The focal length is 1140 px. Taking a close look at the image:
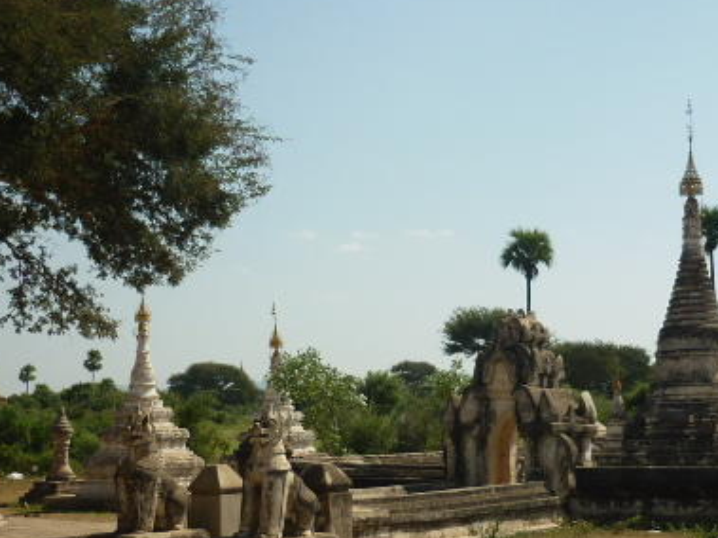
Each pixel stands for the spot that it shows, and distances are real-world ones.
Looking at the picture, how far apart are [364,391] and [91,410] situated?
17.5m

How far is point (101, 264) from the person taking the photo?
13.7 m

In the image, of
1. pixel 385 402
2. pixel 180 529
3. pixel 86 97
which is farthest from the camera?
pixel 385 402

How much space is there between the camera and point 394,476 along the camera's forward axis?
78.0 ft

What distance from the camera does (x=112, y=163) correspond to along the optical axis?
513 inches

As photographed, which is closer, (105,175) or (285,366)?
(105,175)

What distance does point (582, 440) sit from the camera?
20984mm

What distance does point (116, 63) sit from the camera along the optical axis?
12747 millimetres

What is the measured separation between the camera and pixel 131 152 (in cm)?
1307

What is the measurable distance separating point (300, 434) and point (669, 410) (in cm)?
1007

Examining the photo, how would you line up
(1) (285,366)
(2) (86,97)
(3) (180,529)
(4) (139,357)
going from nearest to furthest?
(2) (86,97) < (3) (180,529) < (4) (139,357) < (1) (285,366)

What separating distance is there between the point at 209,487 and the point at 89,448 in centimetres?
2785

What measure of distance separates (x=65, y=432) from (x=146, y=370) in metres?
2.94

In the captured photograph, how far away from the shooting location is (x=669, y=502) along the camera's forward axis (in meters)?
19.0

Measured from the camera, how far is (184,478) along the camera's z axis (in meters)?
26.4

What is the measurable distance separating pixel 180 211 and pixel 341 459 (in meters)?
13.1

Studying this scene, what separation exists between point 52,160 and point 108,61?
4.59 feet

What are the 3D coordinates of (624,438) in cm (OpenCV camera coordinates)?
(702, 449, 2987)

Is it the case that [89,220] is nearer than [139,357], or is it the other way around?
[89,220]

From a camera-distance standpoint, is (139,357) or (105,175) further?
(139,357)

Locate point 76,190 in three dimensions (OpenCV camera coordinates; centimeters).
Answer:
(-313, -87, 1292)

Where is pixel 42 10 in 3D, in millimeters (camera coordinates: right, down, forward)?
(-3012, -2468, 11110)

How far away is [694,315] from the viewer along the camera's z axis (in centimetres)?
3200
